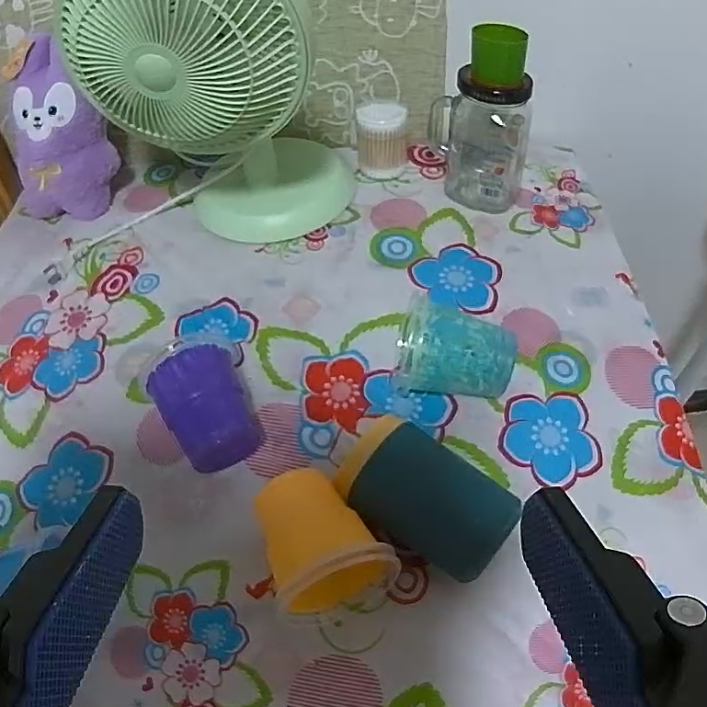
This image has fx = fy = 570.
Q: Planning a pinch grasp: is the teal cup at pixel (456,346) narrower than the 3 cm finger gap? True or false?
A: False
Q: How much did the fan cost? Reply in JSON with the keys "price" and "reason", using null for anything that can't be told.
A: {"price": null, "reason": "A photo can't show what the fan cost."}
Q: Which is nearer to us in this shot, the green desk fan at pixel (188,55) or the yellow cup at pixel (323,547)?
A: The yellow cup
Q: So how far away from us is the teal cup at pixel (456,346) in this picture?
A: 38.8 cm
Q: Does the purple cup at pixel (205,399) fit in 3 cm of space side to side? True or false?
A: False
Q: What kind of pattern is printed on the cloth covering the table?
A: It has a colourful pattern of flowers, leaves and circles on a white background.
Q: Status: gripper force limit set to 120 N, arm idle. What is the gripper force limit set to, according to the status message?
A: 120 N
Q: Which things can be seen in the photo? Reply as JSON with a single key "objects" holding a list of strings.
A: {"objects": ["fan", "plush toy", "glass jar with a handle", "container of cotton swabs", "cups", "tablecloth", "gripper fingers"]}
